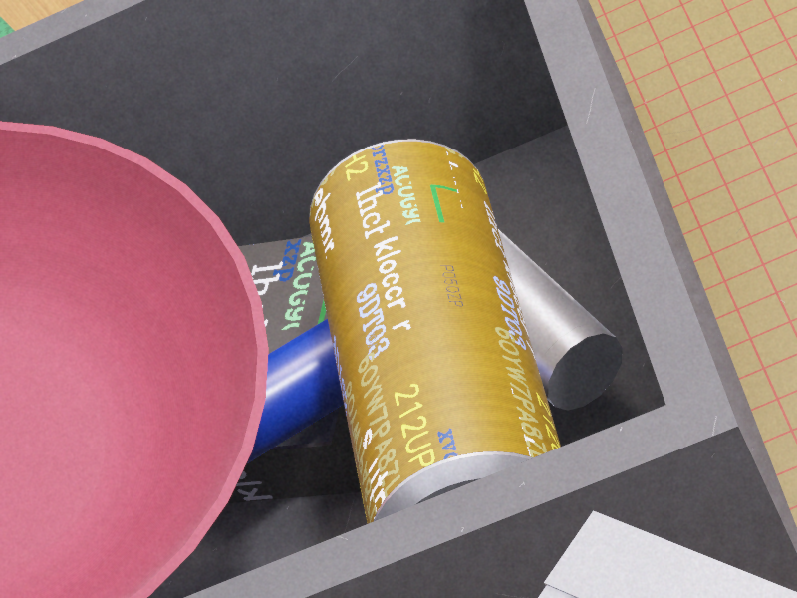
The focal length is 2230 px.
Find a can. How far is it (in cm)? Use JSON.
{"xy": [424, 325], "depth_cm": 58.1}
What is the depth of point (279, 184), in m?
0.757
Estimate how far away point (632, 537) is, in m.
0.409
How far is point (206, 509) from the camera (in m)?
0.590
